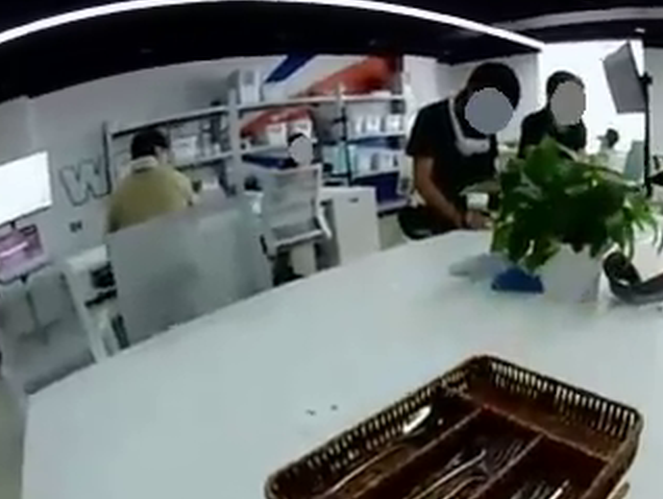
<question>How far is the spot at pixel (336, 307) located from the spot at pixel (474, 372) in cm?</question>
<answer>45.2</answer>
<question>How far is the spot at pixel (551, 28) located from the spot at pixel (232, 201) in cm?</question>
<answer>541.7</answer>
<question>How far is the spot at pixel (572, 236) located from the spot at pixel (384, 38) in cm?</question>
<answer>537.4</answer>
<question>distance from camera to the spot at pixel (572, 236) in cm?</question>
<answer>75.0</answer>
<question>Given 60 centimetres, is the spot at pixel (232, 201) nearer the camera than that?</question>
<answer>No.</answer>
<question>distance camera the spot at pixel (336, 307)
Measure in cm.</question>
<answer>97.2</answer>
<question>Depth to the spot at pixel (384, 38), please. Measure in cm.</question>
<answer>536.1</answer>
